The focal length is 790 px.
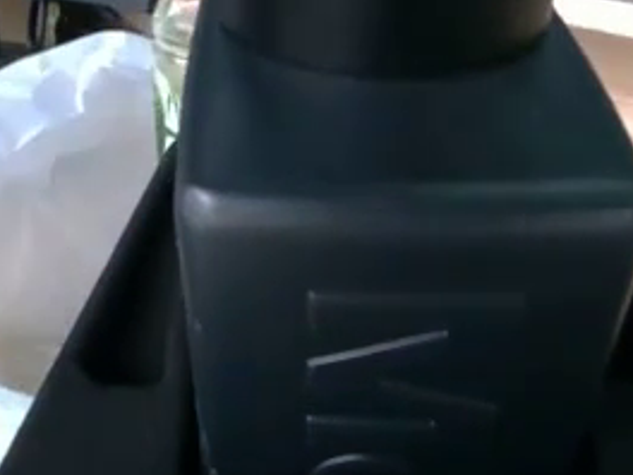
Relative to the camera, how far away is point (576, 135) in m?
0.062

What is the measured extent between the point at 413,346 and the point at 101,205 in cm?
37.4

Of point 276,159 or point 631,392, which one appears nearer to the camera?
point 276,159

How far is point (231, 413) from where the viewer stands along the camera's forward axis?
2.69 inches

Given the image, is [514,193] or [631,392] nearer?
[514,193]

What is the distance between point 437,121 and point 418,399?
2.3 cm

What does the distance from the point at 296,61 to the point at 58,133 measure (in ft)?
1.127

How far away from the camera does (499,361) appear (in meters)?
0.065

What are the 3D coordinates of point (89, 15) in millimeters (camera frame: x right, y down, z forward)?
(-235, -230, 788)

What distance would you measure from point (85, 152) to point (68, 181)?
1.7 cm

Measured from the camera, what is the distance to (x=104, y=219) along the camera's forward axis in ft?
1.380

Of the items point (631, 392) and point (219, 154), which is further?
point (631, 392)

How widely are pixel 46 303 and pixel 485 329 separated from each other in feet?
1.263

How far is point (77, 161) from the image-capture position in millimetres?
394

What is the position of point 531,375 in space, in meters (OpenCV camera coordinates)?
(0.018, 0.011, 0.066)

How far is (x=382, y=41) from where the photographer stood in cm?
6.3

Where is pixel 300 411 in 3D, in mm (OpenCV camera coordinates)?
(-1, 15, 68)

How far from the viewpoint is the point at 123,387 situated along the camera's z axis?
7.9 centimetres

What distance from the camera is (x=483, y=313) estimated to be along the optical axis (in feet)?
0.201

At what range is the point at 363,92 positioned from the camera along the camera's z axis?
0.212 ft
